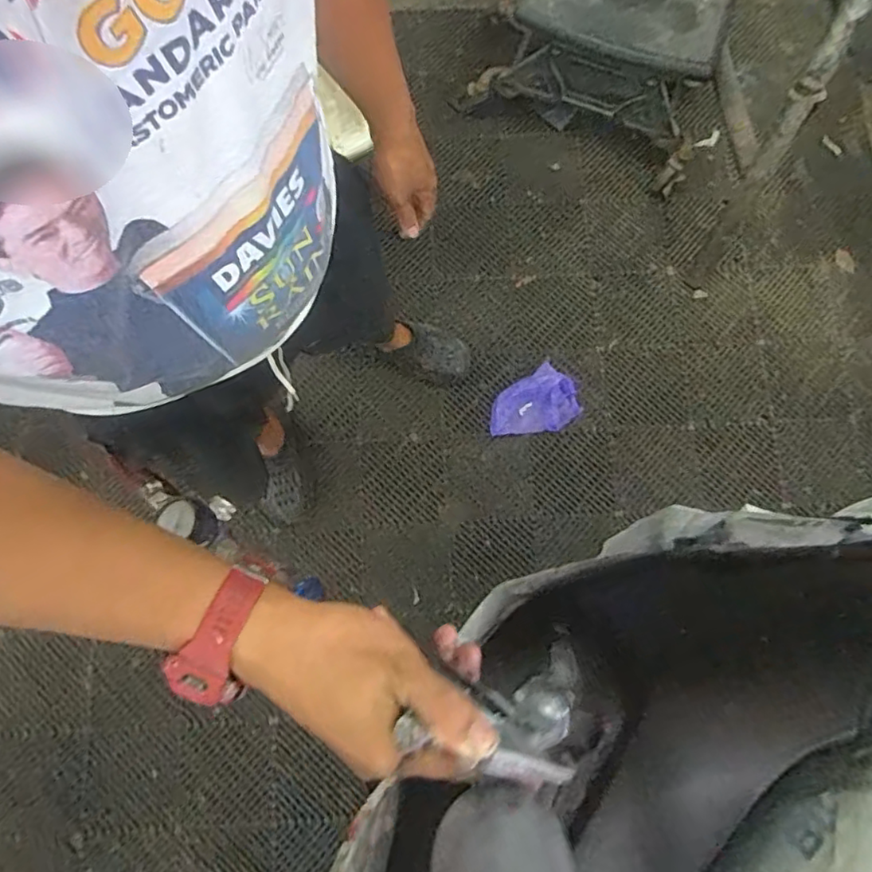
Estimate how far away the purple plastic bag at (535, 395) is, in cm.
142.2
